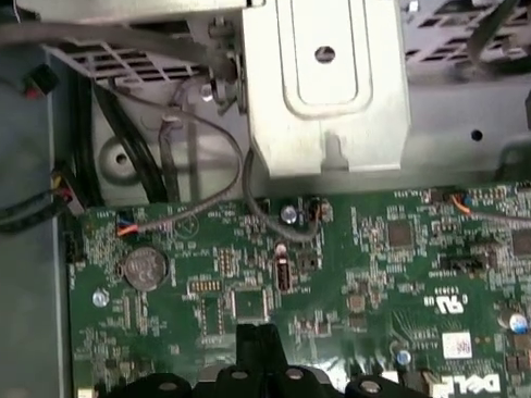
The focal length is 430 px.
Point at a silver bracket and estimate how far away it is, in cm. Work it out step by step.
Location: (328, 98)
Opposite edges: (244, 44), (400, 31)
Apparent size = sqrt((400 - 244)^2 + (44 - 31)^2) = 157 px
True size ≈ 4.8 cm
Depth = focal length * true size / apparent size = 430 * 4.8 / 157 = 13.1 cm
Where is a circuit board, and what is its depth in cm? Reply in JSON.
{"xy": [419, 294], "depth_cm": 20.3}
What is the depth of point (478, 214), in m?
0.20
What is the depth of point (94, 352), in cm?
20.9
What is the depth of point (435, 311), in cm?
20.2
